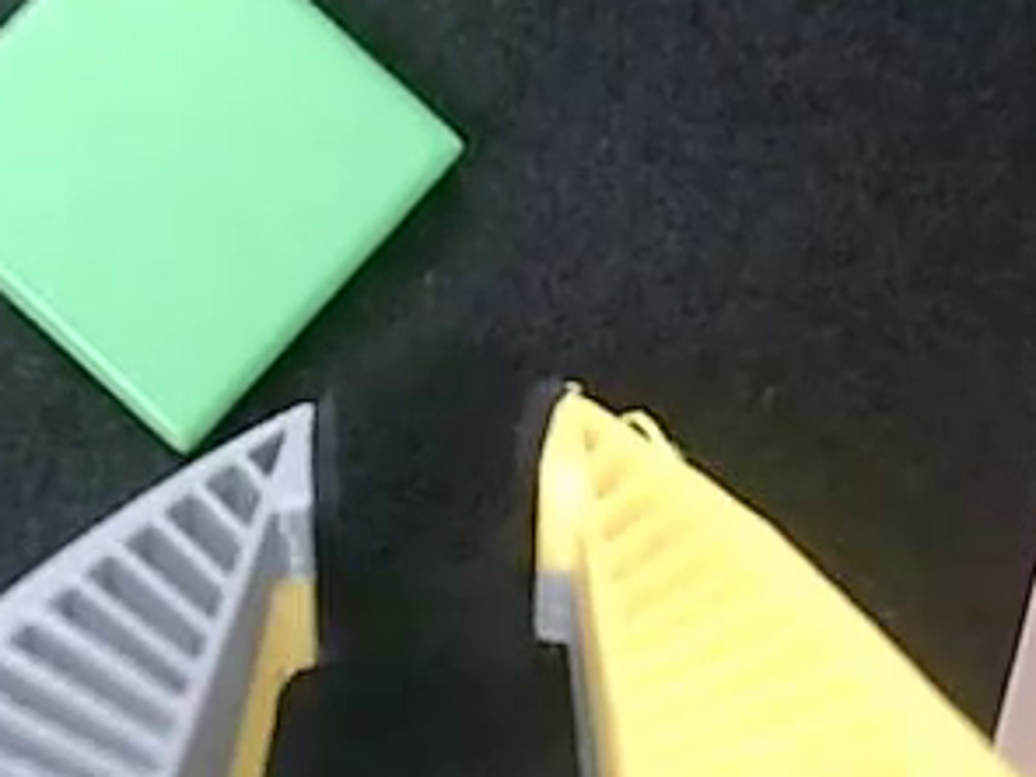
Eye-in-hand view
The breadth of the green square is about 3.5 cm.
